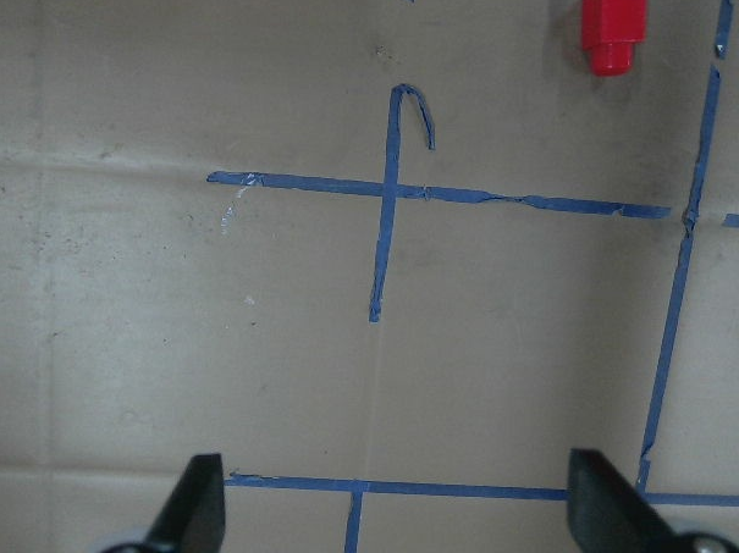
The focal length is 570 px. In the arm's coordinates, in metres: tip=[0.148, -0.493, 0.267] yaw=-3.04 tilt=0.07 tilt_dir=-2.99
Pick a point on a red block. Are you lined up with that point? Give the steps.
Red block: pixel (615, 9)
Where the gripper would land: (343, 297)
Gap right in the image ≈ 0.186 m
Gap up in the image ≈ 0.197 m
Image right, in the arm's axes = (cos(yaw), sin(yaw)) = (cos(-3.04), sin(-3.04)) = (-0.995, -0.101)
Image up, in the arm's axes = (-sin(yaw), cos(yaw)) = (0.101, -0.995)
Move = gap right × image right + gap up × image up = 0.186 × (-0.995, -0.101) + 0.197 × (0.101, -0.995) = (-0.165, -0.215) m
Target = tip + move = (0.148, -0.493) + (-0.165, -0.215) = (-0.017, -0.708) m
Distance to move = √((-0.165)² + (-0.215)²) = 0.271 m
Lined up (within 0.02 m)? 0.271 ≥ 0.02, so no
